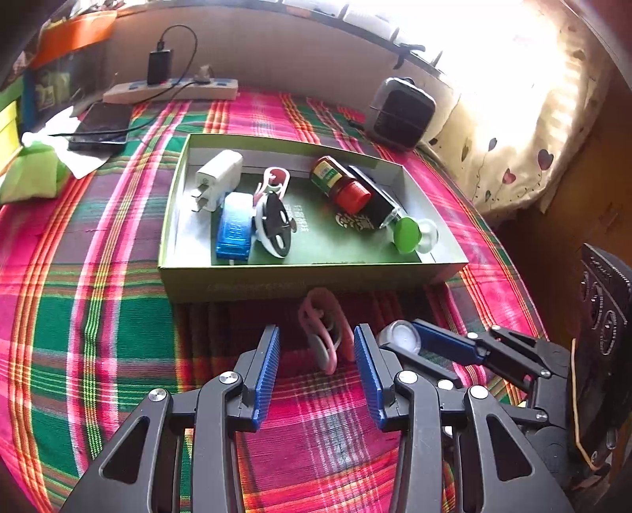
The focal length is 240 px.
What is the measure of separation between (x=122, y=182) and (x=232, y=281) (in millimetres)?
161

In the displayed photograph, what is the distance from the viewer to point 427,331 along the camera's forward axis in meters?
0.139

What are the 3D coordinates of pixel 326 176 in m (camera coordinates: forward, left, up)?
(0.209, -0.010, 0.083)

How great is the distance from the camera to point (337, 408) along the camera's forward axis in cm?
12.2

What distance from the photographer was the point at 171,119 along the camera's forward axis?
0.789 ft

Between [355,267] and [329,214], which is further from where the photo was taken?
[329,214]

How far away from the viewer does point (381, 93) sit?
334mm

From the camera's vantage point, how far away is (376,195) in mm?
216

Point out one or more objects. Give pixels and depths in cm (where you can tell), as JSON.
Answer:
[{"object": "plaid cloth", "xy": [99, 336]}, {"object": "pink clip", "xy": [322, 332], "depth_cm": 13.1}]

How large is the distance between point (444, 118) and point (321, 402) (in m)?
0.712

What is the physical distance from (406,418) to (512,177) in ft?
2.432

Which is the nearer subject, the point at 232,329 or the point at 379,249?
the point at 232,329

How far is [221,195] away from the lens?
164 millimetres

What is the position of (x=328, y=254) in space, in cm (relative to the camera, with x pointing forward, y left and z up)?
(18.6, -1.0, 1.0)

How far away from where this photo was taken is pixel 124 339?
10.1 cm

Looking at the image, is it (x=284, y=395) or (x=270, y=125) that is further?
(x=270, y=125)

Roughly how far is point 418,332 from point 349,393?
2.26 inches

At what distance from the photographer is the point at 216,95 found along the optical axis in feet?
1.017
